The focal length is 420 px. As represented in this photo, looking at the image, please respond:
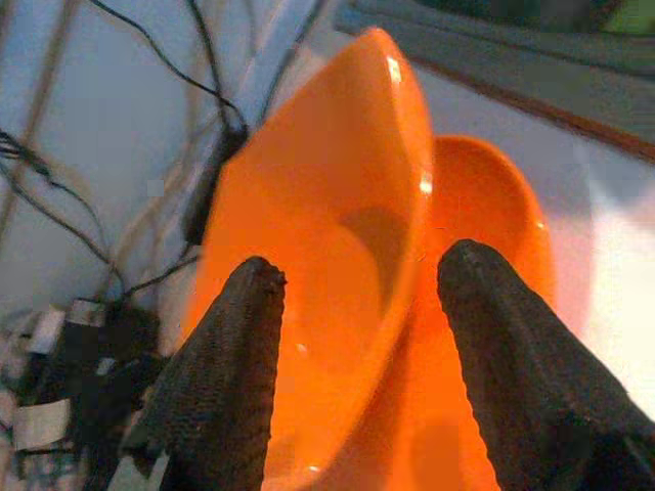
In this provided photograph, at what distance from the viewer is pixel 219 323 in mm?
75

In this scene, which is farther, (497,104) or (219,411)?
(497,104)

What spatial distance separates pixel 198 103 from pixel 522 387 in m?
0.447

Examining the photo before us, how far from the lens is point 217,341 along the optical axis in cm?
7.1

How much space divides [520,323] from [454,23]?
9.25 inches

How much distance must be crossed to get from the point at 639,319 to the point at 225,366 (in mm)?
124

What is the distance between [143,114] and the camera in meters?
0.427

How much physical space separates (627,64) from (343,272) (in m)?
0.152

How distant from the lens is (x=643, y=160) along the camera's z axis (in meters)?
0.133

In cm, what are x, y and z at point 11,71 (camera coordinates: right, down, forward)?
(-28.9, -16.2, 36.5)

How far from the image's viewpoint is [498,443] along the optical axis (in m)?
0.071

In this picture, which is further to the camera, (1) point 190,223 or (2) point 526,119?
(1) point 190,223

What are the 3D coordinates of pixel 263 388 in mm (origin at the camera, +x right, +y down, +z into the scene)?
(-13, 26, 78)

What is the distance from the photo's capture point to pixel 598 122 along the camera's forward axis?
150mm

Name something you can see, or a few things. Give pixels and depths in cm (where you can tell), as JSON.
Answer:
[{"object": "orange plate", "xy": [492, 234]}, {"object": "orange bowl", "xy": [317, 246], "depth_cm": 23.8}]

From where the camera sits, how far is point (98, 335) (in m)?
0.479

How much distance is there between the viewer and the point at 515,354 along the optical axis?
67 millimetres

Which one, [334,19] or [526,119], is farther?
[334,19]
